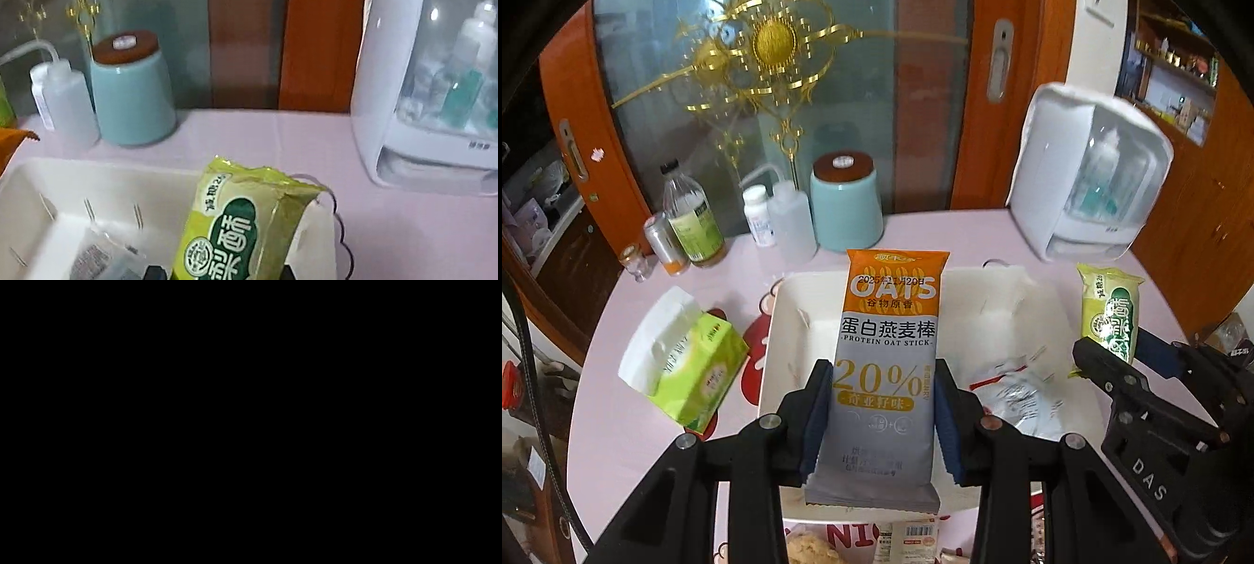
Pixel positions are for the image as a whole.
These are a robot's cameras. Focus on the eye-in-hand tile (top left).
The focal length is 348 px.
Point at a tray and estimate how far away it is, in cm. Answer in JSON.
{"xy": [24, 191], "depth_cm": 33.2}
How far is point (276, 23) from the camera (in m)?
0.466
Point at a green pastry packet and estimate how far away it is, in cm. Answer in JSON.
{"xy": [237, 265], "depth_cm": 10.5}
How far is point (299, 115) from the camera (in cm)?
52.0
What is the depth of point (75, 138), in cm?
46.4
